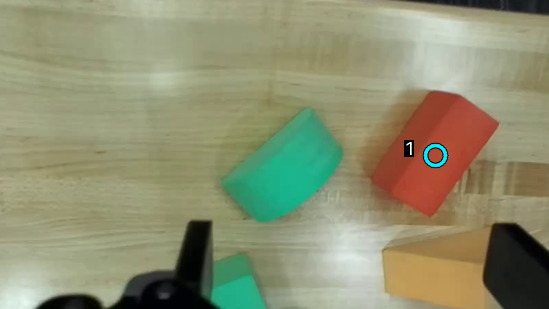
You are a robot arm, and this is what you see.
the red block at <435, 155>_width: 5.1cm
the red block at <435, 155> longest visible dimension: 7.7cm
